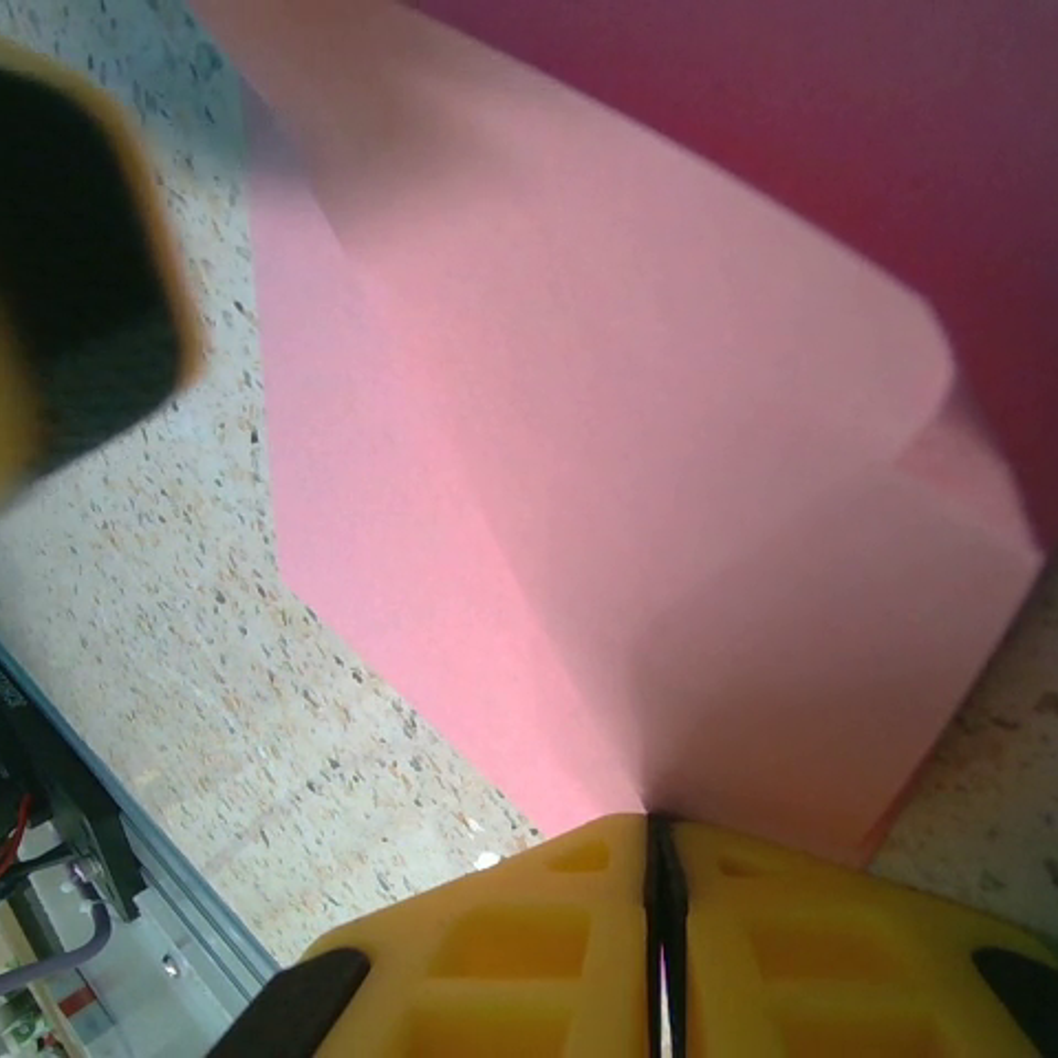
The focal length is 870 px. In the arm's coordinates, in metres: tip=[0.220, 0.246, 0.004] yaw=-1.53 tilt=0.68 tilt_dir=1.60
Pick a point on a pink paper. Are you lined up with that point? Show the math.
Pink paper: pixel (644, 479)
Spot straight below the gripper: (672, 854)
Gap right in the image ≈ -0.002 m
Gap up in the image ≈ 0.044 m
Image right, in the arm's axes = (cos(yaw), sin(yaw)) = (cos(-1.53), sin(-1.53)) = (0.041, -0.999)
Image up, in the arm's axes = (-sin(yaw), cos(yaw)) = (0.999, 0.041)
Move = gap right × image right + gap up × image up = -0.002 × (0.041, -0.999) + 0.044 × (0.999, 0.041) = (0.044, 0.004) m
New position = tip + move = (0.220, 0.246) + (0.044, 0.004) = (0.264, 0.250) m
Length of the move = √(0.044² + 0.004²) = 0.044 m
Lined up (within 0.02 m)? 0.044 ≥ 0.02, so no
